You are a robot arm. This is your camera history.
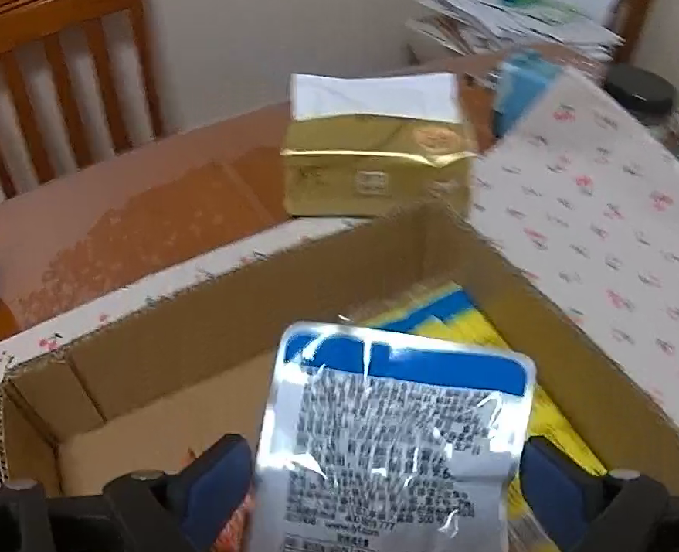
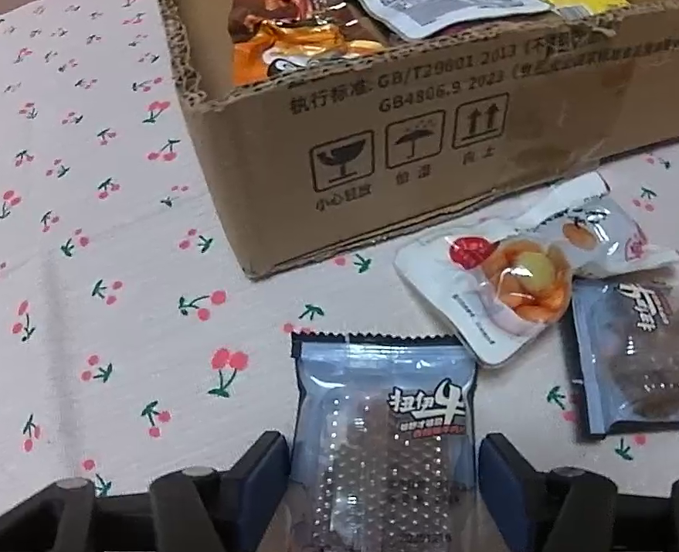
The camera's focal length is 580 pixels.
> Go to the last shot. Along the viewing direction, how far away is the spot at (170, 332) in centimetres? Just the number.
18.7
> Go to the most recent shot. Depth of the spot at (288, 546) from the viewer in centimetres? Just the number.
13.4
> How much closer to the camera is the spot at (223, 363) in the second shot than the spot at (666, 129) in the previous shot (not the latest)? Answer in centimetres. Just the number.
23.5
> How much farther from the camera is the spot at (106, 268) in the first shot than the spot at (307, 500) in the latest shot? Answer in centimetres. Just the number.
25.0
